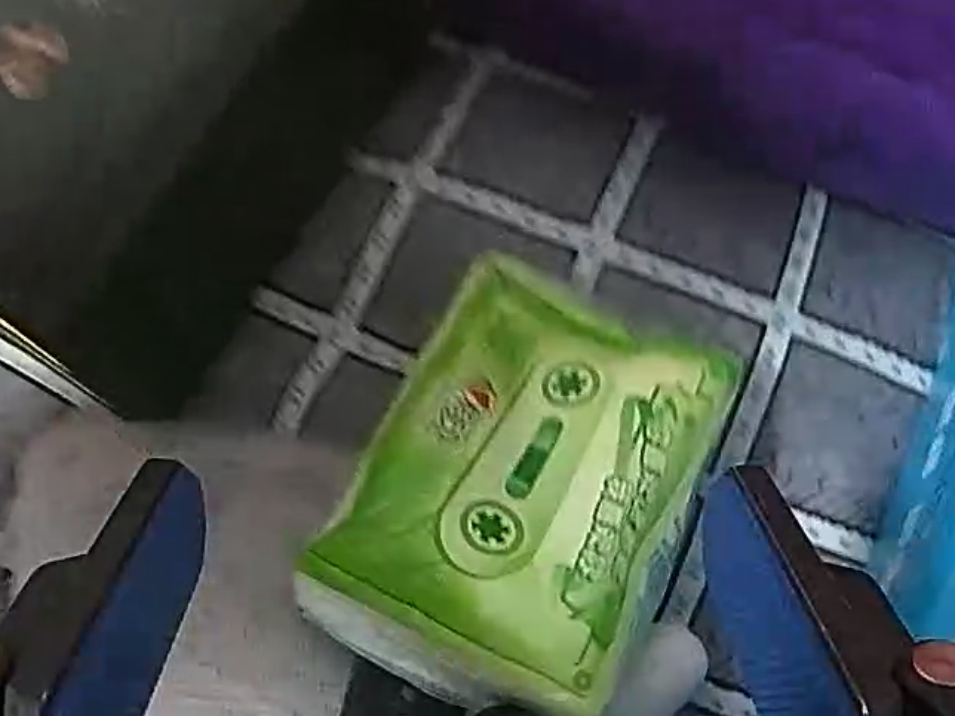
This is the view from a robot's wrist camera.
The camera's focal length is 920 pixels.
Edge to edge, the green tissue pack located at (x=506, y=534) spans 5 centimeters.
